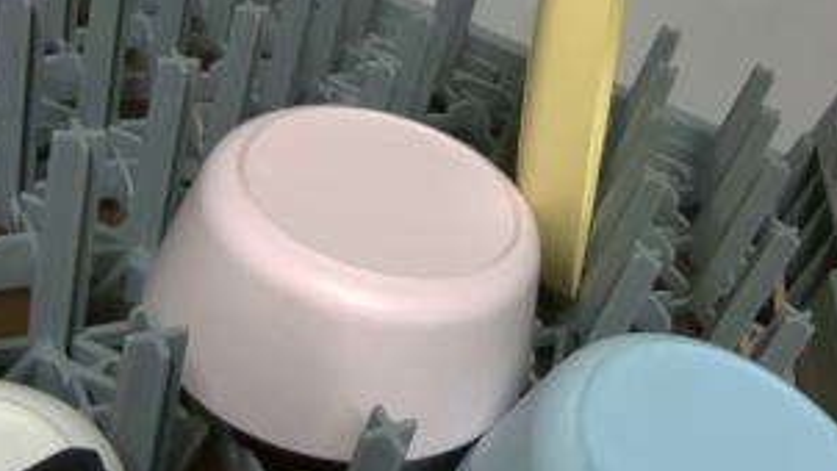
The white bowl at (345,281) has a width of 4.1 in.
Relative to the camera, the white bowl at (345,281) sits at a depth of 8.7 in.
